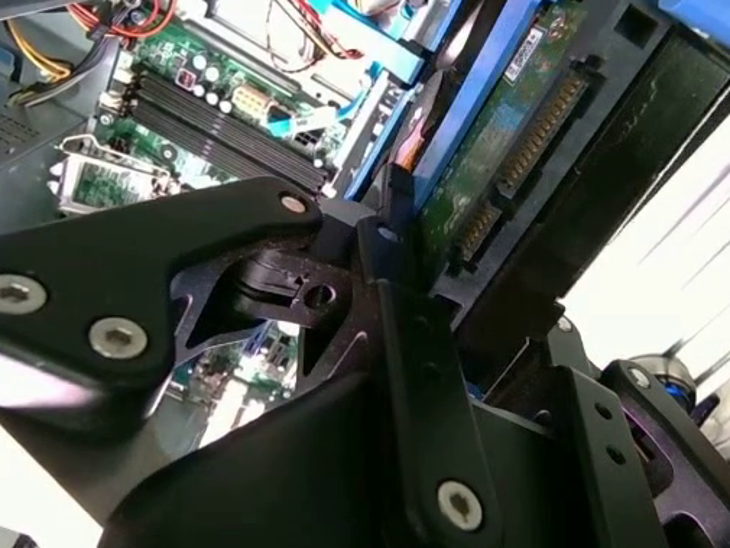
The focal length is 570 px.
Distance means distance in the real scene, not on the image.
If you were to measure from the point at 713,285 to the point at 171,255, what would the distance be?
0.428 metres

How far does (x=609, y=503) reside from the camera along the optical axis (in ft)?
0.249

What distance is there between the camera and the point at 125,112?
1.206ft

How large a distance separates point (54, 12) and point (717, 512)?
0.419 meters

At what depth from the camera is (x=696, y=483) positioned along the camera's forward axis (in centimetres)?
9.8

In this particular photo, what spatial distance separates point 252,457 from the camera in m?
0.067

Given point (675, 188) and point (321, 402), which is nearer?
point (321, 402)

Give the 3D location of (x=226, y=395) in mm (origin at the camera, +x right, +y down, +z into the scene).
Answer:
(-113, 100, 479)

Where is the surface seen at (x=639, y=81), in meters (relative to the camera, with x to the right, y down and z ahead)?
(0.046, -0.032, 0.091)

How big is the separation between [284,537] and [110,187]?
0.392 metres

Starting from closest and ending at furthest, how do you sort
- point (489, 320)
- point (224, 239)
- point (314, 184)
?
point (224, 239) → point (489, 320) → point (314, 184)

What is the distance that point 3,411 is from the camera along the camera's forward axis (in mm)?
66

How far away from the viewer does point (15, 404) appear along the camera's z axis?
6.5cm

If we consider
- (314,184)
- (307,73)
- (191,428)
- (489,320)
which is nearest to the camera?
(489,320)

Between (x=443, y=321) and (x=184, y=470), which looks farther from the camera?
(x=443, y=321)

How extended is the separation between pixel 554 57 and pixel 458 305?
0.171 ft

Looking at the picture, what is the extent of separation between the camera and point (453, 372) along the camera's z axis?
0.278 ft

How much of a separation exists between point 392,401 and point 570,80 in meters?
0.064

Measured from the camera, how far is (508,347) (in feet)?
0.401

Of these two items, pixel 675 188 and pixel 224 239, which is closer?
pixel 224 239

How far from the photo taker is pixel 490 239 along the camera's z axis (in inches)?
4.43

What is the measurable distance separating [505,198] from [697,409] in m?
0.688

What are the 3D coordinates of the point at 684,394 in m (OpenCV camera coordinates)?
(0.249, 0.094, 0.429)
